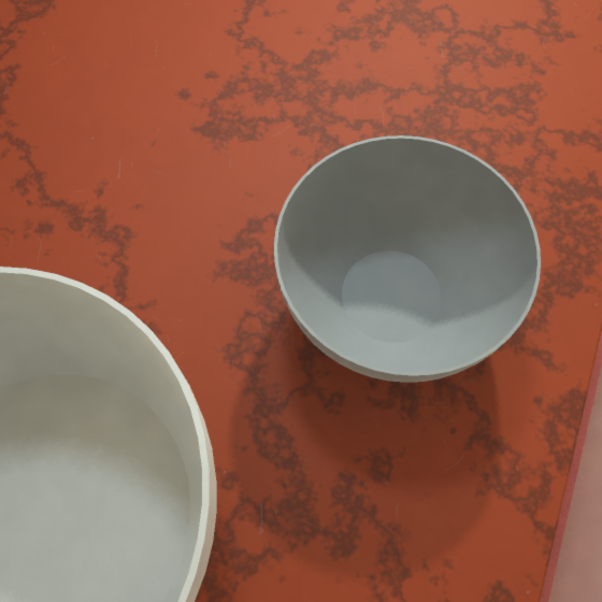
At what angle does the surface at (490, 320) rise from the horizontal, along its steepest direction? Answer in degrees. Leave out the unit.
59

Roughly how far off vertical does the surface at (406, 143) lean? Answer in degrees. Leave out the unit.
4

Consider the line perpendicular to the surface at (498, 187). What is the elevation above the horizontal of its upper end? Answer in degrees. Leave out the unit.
4

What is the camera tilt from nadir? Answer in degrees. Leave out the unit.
22

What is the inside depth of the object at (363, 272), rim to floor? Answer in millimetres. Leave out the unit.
77

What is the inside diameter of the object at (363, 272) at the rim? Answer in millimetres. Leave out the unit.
153

